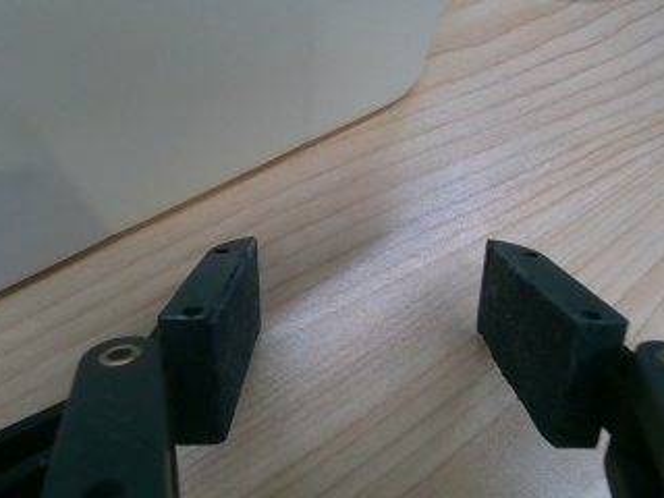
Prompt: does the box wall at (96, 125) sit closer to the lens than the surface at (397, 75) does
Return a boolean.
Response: True

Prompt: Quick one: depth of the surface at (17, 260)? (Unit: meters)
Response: 0.099

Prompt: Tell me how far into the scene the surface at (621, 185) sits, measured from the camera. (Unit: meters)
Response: 0.134

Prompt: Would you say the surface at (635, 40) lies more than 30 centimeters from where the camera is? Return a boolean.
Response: False

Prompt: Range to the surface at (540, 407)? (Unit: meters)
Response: 0.075

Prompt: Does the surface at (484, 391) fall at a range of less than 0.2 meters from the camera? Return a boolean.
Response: True

